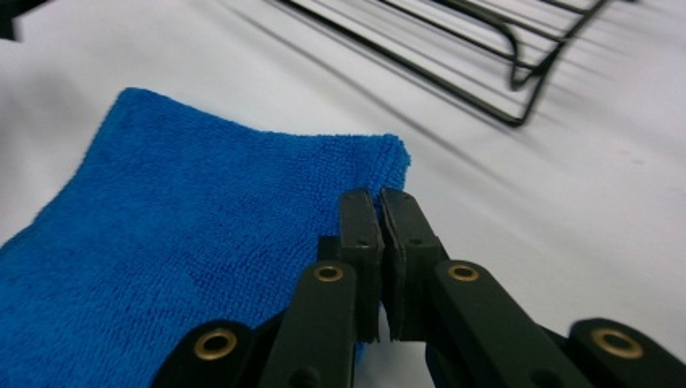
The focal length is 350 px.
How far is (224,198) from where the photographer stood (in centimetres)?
13.8

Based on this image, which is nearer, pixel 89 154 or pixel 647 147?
pixel 647 147

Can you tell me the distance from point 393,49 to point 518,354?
175 millimetres

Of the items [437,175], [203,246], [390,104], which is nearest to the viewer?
[203,246]

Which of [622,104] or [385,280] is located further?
[622,104]

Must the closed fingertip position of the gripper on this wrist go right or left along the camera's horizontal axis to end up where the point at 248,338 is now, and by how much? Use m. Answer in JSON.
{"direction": "left", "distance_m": 0.024}

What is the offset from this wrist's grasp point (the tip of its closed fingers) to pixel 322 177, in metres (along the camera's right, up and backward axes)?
(-0.015, 0.012, -0.008)

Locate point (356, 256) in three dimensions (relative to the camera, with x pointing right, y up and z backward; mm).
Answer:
(3, -13, -74)

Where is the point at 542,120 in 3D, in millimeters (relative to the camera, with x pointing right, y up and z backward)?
(88, 32, -154)

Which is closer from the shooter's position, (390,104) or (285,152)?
(285,152)

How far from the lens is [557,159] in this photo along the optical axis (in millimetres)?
143

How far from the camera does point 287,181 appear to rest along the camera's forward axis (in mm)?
130

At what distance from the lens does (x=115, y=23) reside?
0.820ft

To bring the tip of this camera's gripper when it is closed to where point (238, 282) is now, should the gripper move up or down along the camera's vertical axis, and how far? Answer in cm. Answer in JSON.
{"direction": "down", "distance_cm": 2.1}

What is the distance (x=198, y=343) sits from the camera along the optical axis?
5.6cm

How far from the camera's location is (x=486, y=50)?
180 mm

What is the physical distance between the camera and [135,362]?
0.318 ft

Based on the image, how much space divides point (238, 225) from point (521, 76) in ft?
0.479

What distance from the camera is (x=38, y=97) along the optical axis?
0.219m

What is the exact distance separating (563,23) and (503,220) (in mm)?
122

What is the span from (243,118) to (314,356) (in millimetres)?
154

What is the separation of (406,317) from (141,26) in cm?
26.9

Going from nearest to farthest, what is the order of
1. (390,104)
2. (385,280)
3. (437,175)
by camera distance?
(385,280) → (437,175) → (390,104)

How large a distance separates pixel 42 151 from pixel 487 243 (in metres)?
0.233

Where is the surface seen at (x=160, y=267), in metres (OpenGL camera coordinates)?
(-0.061, -0.025, -0.118)

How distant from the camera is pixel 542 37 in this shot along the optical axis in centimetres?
17.8

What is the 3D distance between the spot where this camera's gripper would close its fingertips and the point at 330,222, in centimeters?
1.3
